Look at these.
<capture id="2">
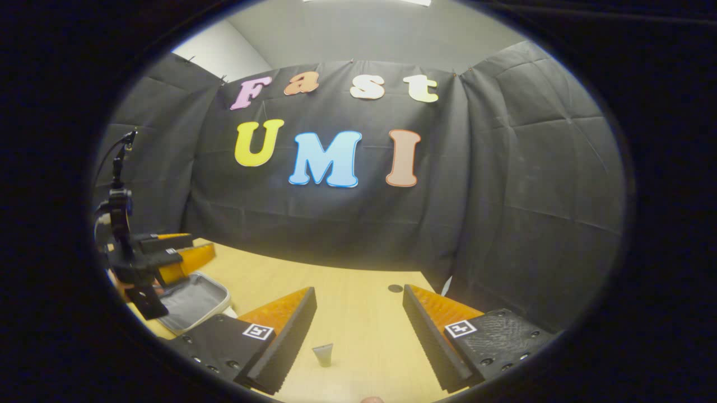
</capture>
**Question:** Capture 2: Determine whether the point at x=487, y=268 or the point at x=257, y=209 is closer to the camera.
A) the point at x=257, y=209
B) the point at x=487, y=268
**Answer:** B

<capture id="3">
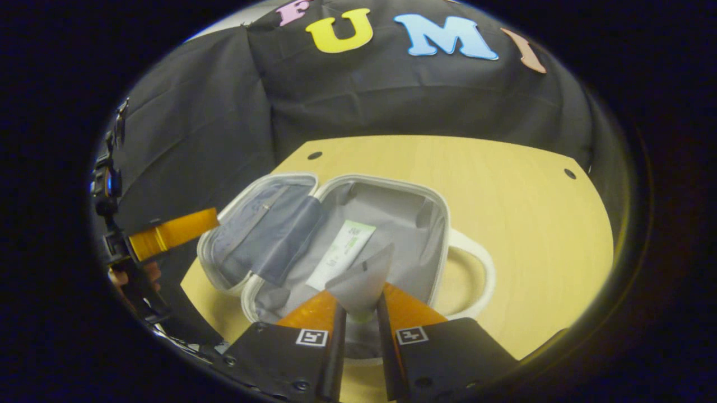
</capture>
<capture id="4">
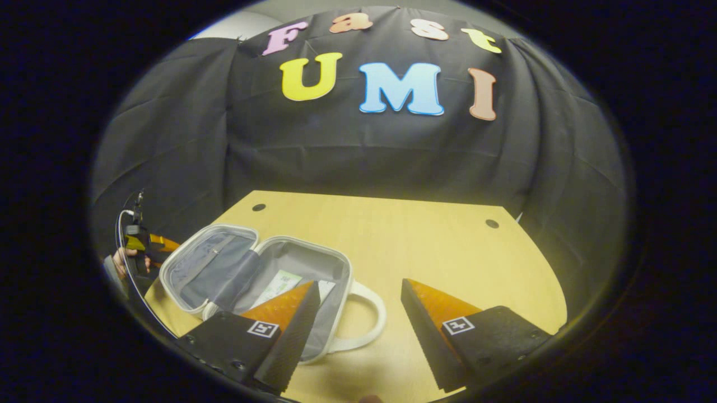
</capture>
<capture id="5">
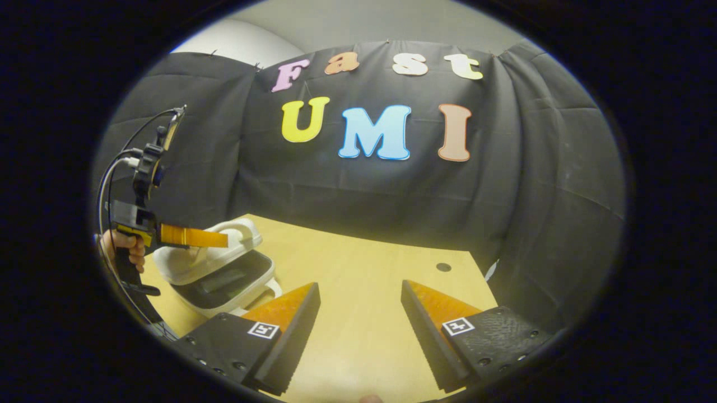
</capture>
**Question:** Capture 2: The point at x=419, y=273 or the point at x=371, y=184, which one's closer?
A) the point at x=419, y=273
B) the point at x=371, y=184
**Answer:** A

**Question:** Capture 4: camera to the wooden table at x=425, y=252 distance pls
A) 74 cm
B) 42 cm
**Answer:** B

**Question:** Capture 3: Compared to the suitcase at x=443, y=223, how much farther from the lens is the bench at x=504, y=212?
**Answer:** 4 cm

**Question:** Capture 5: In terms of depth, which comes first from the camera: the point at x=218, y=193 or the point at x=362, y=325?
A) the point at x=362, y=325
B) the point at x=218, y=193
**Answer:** A

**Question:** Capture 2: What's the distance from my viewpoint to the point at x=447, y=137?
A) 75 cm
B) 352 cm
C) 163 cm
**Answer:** A

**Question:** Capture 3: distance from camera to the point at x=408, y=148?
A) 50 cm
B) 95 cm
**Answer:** A

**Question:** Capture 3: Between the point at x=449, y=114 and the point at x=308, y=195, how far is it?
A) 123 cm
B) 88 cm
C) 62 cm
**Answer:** C

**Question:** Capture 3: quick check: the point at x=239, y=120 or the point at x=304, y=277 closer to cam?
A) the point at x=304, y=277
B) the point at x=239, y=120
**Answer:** A

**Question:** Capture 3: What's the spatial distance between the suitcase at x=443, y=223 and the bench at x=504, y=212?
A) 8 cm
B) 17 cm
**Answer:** B

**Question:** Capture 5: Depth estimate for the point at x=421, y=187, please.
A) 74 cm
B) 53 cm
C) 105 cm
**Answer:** A

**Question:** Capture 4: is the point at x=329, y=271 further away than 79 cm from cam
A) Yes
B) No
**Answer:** B

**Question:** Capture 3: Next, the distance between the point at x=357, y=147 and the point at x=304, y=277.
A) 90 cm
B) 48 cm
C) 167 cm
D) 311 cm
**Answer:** B

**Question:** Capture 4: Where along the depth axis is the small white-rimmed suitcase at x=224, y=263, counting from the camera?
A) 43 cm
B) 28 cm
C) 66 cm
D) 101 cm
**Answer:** B

